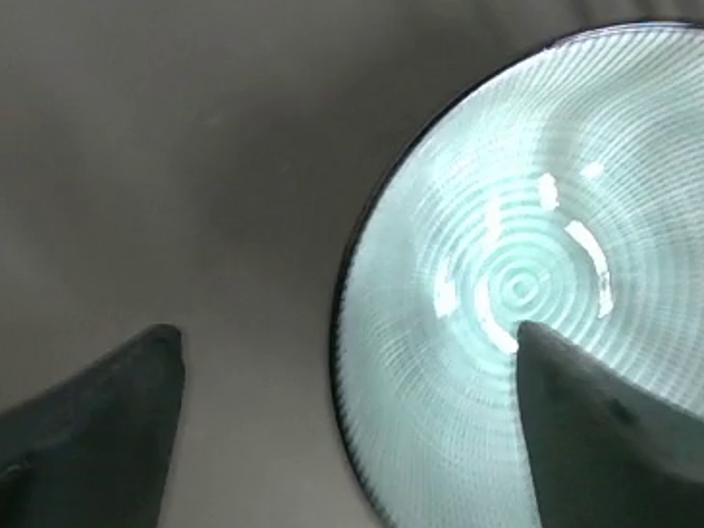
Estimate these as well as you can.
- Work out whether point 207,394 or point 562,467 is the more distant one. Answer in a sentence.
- I think point 207,394.
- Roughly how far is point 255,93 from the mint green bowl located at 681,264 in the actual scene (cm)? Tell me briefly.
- About 10.4 cm apart.
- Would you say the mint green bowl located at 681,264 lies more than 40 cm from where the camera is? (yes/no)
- no
